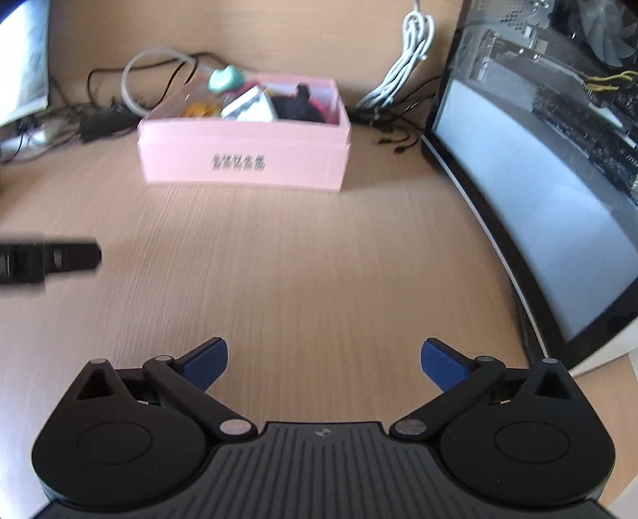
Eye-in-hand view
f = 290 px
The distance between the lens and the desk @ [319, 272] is 21.5 centimeters.
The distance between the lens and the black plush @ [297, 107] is 26.0 centimeters.
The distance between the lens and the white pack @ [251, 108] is 25.7 centimeters.
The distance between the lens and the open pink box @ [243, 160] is 24.7 centimeters.
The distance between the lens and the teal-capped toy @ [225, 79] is 25.8 centimeters.
